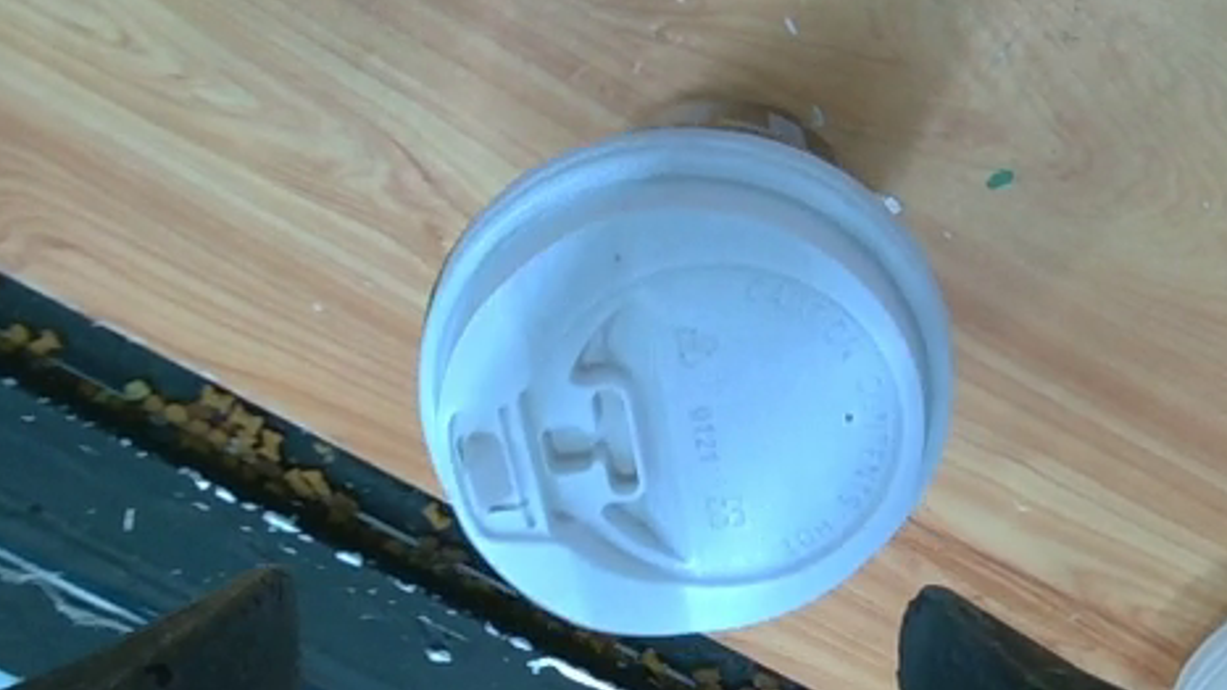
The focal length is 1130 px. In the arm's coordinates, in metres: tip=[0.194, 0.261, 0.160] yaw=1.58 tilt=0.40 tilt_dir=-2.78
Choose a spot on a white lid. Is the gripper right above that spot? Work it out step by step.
White lid: pixel (688, 372)
Going straight down, the gripper lands at: (642, 451)
Error right in the picture ≈ 0.007 m
Error up in the picture ≈ 0.014 m
Picture right, in the arm's axes = (cos(yaw), sin(yaw)) = (cos(1.58), sin(1.58)) = (-0.009, 1.000)
Picture up, in the arm's axes = (-sin(yaw), cos(yaw)) = (-1.000, -0.009)
Move = error right × picture right + error up × picture up = 0.007 × (-0.009, 1.000) + 0.014 × (-1.000, -0.009) = (-0.014, 0.007) m
Target = tip + move = (0.194, 0.261) + (-0.014, 0.007) = (0.180, 0.268) m
Length of the move = √((-0.014)² + 0.007²) = 0.016 m
Lined up (within 0.02 m)? 0.016 < 0.02, so yes
